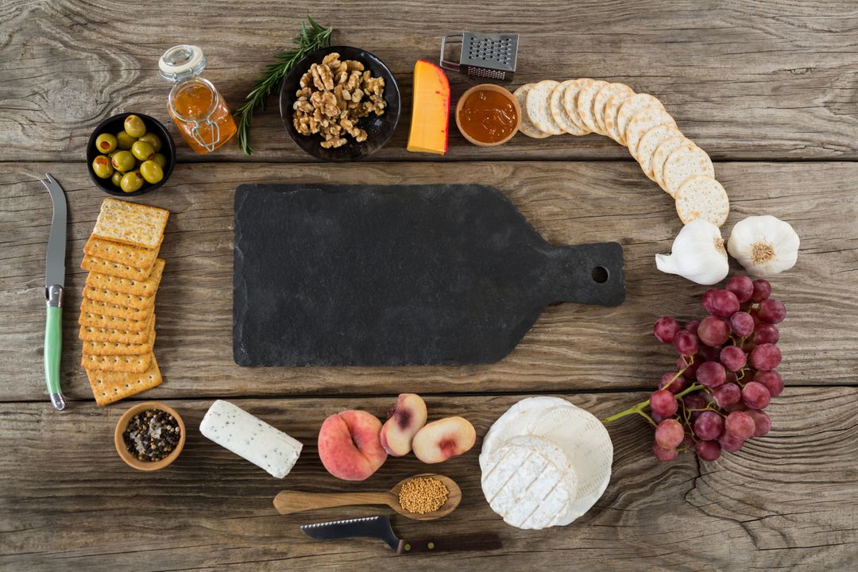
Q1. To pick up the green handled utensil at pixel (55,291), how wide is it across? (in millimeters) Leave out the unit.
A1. 16

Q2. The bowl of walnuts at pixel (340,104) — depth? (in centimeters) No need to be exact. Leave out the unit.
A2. 77

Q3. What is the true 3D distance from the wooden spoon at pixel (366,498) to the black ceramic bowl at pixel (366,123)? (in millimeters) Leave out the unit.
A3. 357

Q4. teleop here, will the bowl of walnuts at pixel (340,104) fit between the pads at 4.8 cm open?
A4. Nope.

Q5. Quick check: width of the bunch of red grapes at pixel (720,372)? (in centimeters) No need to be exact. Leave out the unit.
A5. 13

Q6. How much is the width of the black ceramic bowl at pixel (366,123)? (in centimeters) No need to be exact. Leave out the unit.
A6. 12

